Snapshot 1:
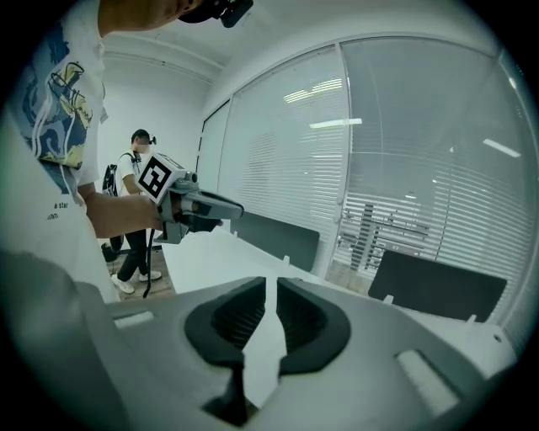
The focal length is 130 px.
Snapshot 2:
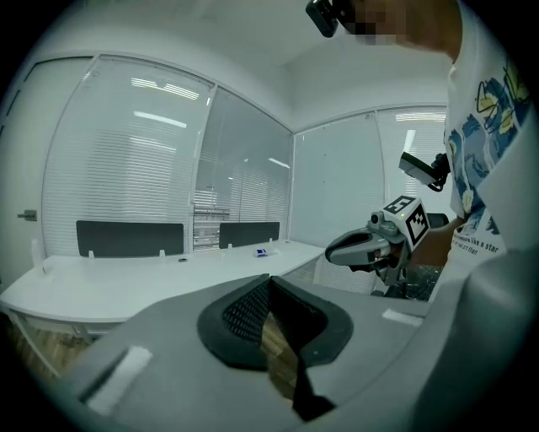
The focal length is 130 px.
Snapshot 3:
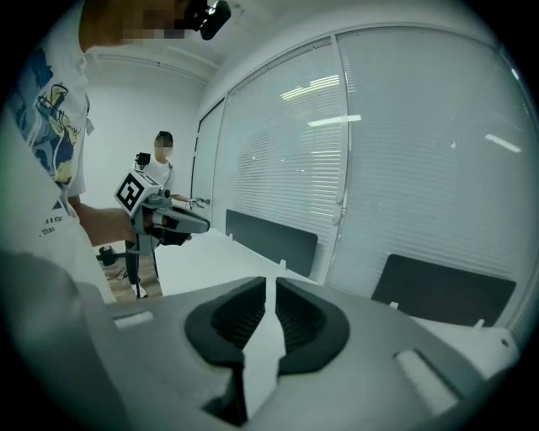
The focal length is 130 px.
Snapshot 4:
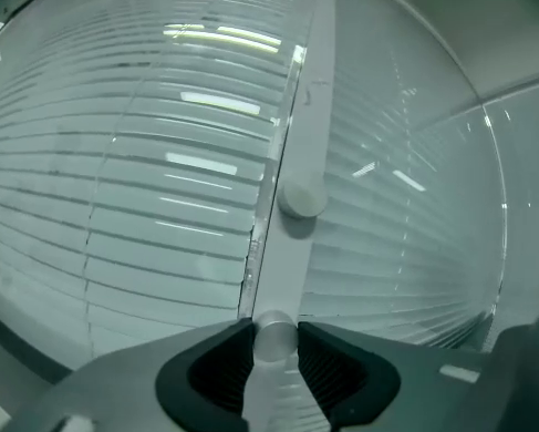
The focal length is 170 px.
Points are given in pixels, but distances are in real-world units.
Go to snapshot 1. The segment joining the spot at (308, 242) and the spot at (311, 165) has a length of 16.5 in.
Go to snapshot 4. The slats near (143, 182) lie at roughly 4.5 in from the camera.
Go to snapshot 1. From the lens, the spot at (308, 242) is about 26.0 in away.
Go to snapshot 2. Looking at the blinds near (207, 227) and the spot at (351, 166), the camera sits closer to the blinds near (207, 227).
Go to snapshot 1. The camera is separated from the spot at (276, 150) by 32.2 in.
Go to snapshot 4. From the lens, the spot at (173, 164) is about 4.8 in away.
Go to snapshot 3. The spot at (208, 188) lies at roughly 55.7 in from the camera.
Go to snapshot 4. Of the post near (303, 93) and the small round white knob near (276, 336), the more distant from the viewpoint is the post.
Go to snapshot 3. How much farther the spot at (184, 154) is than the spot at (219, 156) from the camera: 25.2 in.
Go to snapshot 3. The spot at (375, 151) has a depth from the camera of 15.9 in.
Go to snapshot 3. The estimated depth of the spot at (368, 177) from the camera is 17.4 in.
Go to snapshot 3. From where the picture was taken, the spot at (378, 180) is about 16.2 in away.
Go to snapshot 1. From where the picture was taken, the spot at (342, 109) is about 20.2 in away.
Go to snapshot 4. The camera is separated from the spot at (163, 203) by 4.6 in.
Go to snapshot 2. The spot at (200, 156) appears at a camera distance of 36.7 in.
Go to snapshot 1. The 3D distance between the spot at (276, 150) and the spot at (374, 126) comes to 23.8 in.
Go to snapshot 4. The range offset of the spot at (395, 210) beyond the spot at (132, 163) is 2.3 in.
